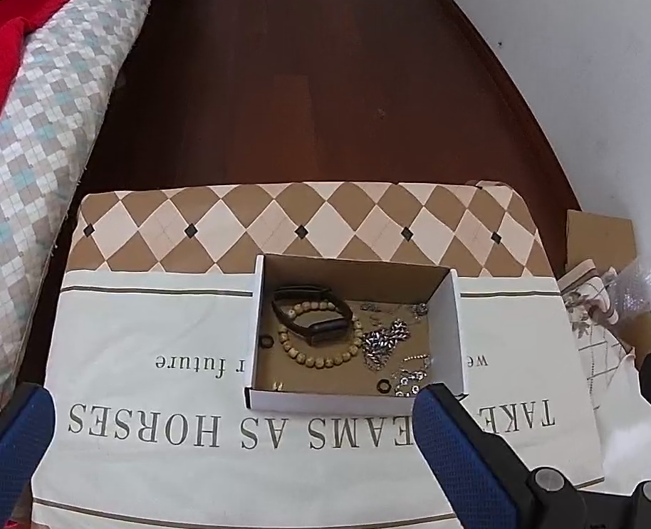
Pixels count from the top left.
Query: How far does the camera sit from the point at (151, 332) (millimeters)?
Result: 395
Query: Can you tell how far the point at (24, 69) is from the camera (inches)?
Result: 21.3
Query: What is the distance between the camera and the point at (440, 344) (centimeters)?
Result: 40.4
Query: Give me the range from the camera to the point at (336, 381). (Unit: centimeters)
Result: 39.7
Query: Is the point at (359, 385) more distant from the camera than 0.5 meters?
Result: No.
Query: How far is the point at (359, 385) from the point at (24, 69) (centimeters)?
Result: 69.2
